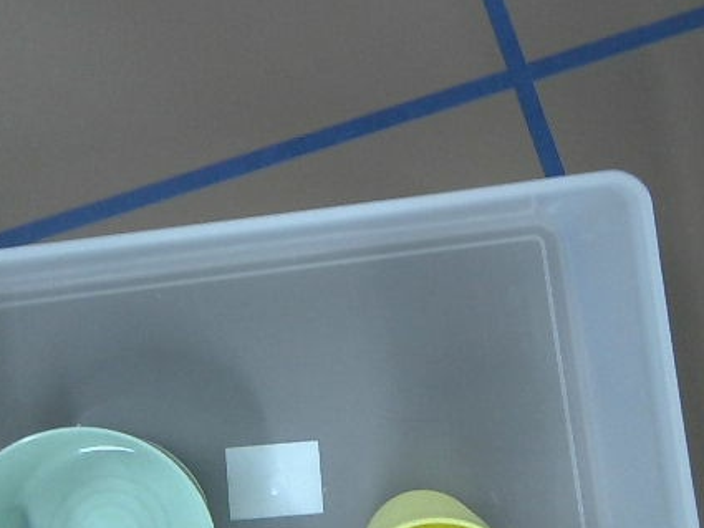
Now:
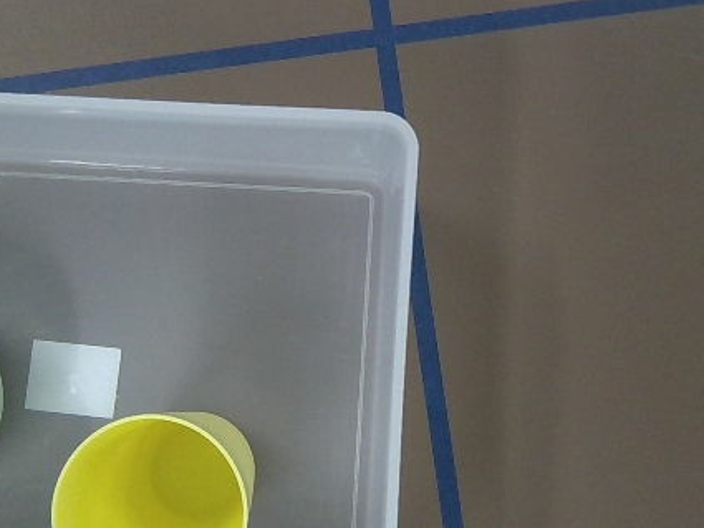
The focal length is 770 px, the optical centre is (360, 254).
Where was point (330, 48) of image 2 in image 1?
[467, 97]
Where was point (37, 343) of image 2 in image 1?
[229, 451]
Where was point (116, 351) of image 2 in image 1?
[313, 444]
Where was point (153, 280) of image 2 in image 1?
[336, 365]
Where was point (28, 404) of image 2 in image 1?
[234, 515]
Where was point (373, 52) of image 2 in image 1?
[512, 93]
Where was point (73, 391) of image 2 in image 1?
[278, 492]
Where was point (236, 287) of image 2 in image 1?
[421, 356]
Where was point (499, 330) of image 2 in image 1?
[692, 350]
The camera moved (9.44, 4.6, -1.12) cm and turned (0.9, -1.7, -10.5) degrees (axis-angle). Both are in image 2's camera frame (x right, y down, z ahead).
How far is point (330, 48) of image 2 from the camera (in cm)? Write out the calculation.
In image 1: (467, 97)
Lens distortion: small
Without the rotation = (467, 97) rotated by (-0.9, 1.7, 10.5) degrees = (516, 133)
Parallax in x = 516 − 330 = 186 px
Pixels from centre = 516 − 360 = 156 px
Depth = (focal length × move right − pixels from centre × move ahead) / parallax = (770 × 9.44 − 156 × (-1.12)) / 186 = (7268.8 − (-174.72)) / 186 = 7443.52 / 186 = 40.0 cm
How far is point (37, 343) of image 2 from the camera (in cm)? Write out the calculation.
In image 1: (229, 451)
Lens distortion: small
Without the rotation = (229, 451) rotated by (-0.9, 1.7, 10.5) degrees = (217, 438)
Parallax in x = 217 − 37 = 180 px
Pixels from centre = 217 − 360 = -143 px
Depth = (focal length × move right − pixels from centre × move ahead) / parallax = (770 × 9.44 − (-143) × (-1.12)) / 180 = (7268.8 − 160.16) / 180 = 7108.64 / 180 = 39.5 cm
